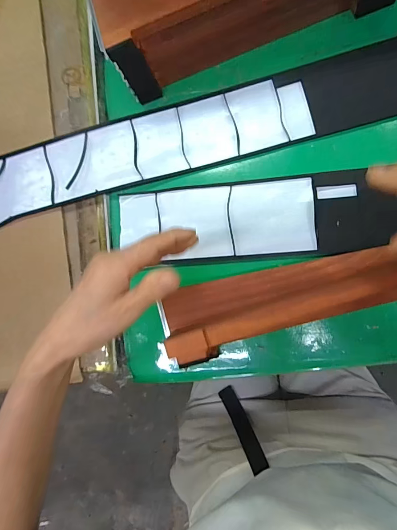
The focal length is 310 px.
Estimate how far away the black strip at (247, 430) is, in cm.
44.1
